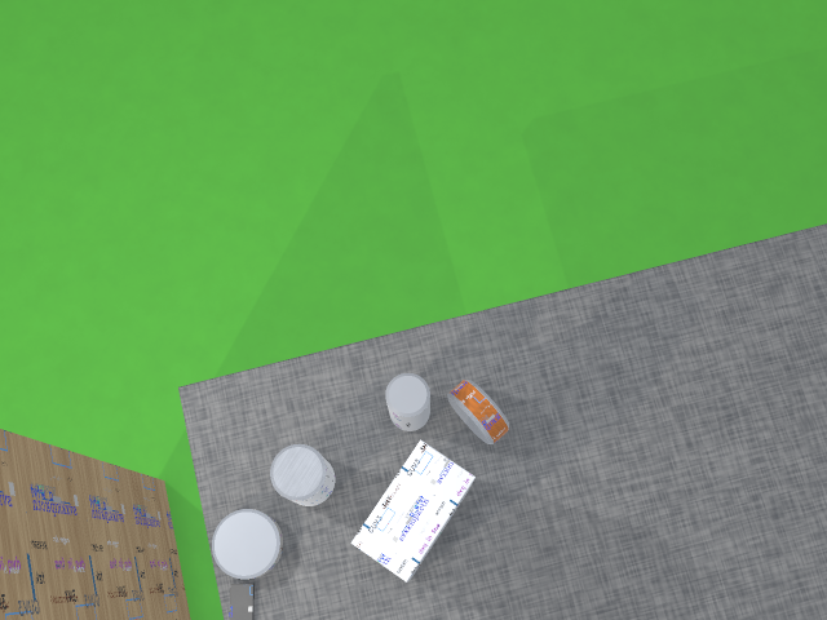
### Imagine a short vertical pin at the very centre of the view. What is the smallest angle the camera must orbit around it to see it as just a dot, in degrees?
15°.

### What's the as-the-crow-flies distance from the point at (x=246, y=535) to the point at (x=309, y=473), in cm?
14.1 centimetres.

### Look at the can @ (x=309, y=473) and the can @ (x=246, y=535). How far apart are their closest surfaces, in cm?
3.3 centimetres.

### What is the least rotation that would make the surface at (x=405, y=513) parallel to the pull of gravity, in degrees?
90°.

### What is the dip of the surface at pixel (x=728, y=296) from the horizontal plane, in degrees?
0°.

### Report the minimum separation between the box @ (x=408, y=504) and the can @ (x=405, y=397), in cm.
4.2 centimetres.

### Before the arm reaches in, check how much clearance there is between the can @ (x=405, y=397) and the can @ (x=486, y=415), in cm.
2.3 centimetres.

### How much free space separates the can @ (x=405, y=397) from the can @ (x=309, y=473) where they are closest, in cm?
9.7 centimetres.

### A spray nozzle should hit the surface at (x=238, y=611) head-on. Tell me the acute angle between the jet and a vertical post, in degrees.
0°.

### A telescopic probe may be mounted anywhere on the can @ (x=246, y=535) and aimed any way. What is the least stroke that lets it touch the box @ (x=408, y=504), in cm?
10.4 centimetres.

